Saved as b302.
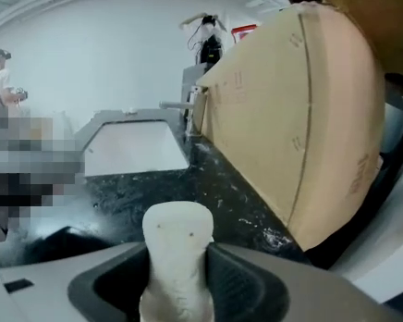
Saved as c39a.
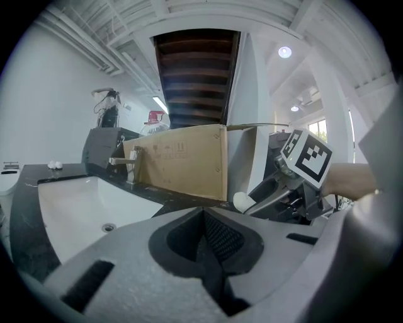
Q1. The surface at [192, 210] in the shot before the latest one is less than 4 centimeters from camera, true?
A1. No.

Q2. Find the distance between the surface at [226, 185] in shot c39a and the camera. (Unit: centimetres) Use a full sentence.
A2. Measured from the camera, the surface at [226, 185] in shot c39a is 38.5 centimeters away.

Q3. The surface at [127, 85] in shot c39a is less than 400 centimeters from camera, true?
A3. Yes.

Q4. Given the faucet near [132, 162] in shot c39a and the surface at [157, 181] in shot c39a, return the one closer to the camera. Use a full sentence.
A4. In the depth comparison of the faucet near [132, 162] in shot c39a and the surface at [157, 181] in shot c39a, the closer one is the faucet near [132, 162] in shot c39a.

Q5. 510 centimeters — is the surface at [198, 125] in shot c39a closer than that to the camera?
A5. Yes.

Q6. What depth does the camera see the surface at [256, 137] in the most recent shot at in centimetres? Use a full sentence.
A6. Seen from the camera, the surface at [256, 137] in the most recent shot lies at a depth of 57.3 centimeters.

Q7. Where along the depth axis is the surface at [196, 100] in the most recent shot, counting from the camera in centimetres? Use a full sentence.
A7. The distance from the camera to the surface at [196, 100] in the most recent shot is 175.7 centimeters.

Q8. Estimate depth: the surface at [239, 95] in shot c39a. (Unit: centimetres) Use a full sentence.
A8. The depth at the surface at [239, 95] in shot c39a is 122.1 centimeters.

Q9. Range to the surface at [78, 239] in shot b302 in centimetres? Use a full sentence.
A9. The surface at [78, 239] in shot b302 appears at a camera distance of 12.6 centimeters.

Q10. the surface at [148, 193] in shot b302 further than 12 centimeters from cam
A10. Yes.

